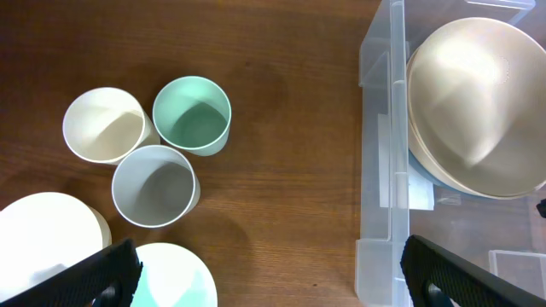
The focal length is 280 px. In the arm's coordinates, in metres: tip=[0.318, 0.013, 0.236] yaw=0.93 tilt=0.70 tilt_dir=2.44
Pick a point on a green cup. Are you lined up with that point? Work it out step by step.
Green cup: pixel (192, 107)
Going straight down, the gripper lands at: (261, 230)
Offset right in the picture ≈ -0.088 m
Offset up in the picture ≈ 0.144 m
Picture right, in the arm's axes = (cos(yaw), sin(yaw)) = (cos(0.93), sin(0.93)) = (0.598, 0.802)
Picture up, in the arm's axes = (-sin(yaw), cos(yaw)) = (-0.802, 0.598)
Move = offset right × picture right + offset up × picture up = -0.088 × (0.598, 0.802) + 0.144 × (-0.802, 0.598) = (-0.168, 0.016) m
New position = tip + move = (0.318, 0.013) + (-0.168, 0.016) = (0.150, 0.029) m
Distance to move = √((-0.168)² + 0.016²) = 0.169 m
Lined up (within 0.02 m)? 0.169 ≥ 0.02, so no
